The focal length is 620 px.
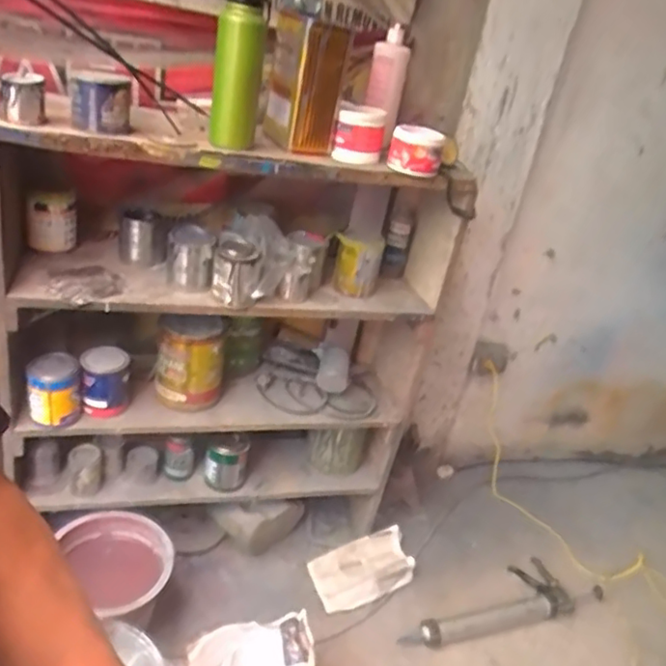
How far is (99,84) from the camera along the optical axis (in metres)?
1.018

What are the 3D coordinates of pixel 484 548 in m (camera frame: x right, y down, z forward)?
(0.428, 0.612, 1.763)

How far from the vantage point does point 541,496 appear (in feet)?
6.762

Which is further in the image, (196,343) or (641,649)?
(641,649)

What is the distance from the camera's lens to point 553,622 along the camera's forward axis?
60.77 inches

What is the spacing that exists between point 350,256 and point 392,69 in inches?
15.13

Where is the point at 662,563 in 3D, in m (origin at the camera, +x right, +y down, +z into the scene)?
(0.947, 0.662, 1.787)

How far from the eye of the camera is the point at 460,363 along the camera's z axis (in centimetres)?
187.3

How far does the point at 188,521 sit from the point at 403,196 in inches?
39.03

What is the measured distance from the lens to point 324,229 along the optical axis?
5.159 feet

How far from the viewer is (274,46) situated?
118.6 cm

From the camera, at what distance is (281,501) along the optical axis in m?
1.587

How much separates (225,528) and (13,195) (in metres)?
0.931

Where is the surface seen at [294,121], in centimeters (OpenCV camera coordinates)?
(-7.2, -40.0, 117.3)

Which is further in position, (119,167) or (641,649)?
(641,649)

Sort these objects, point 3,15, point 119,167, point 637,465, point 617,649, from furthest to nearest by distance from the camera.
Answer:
point 637,465 > point 617,649 > point 119,167 > point 3,15

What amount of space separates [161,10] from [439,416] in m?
1.350

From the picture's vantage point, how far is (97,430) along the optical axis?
1.348 metres

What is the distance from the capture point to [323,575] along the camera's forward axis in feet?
5.298

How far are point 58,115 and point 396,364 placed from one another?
92.4 centimetres

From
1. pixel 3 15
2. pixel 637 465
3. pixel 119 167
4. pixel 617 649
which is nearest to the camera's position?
pixel 3 15

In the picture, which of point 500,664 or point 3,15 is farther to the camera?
point 500,664

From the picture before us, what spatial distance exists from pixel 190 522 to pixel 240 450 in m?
0.293
